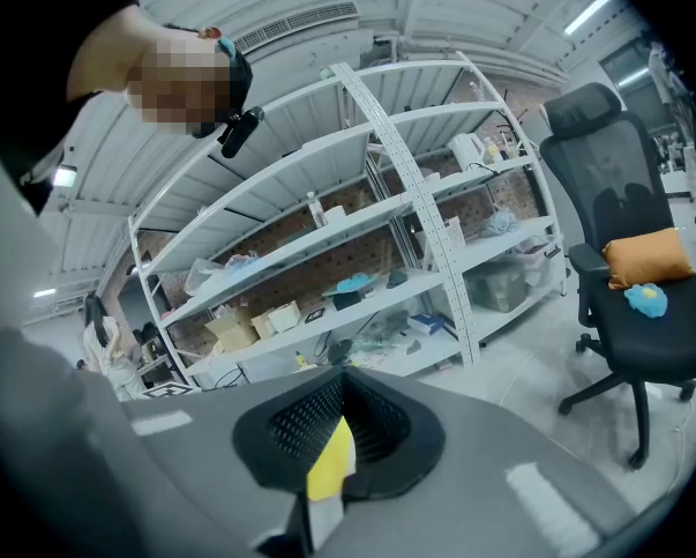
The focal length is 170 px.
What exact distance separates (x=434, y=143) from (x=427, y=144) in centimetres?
7.1

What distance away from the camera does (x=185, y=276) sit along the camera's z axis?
1.524 metres

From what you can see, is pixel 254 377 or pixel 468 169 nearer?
pixel 468 169

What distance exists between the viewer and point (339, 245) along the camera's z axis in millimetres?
1419

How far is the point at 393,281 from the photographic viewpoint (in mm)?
921

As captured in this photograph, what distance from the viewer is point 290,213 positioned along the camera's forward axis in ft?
4.413

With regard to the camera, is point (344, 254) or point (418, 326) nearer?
point (418, 326)

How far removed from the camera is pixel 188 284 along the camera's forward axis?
907 mm

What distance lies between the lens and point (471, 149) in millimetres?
774

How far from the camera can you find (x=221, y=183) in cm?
111.4

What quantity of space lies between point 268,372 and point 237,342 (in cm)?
83.0

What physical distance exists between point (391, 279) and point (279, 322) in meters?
0.678

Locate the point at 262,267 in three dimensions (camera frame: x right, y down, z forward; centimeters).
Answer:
(-42.7, -5.9, 82.0)

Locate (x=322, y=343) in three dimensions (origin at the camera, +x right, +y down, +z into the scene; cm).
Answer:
(-21.4, 54.9, 141.7)

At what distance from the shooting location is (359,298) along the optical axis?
35.77 inches

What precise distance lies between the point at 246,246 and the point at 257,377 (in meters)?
1.336

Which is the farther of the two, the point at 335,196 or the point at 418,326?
the point at 335,196
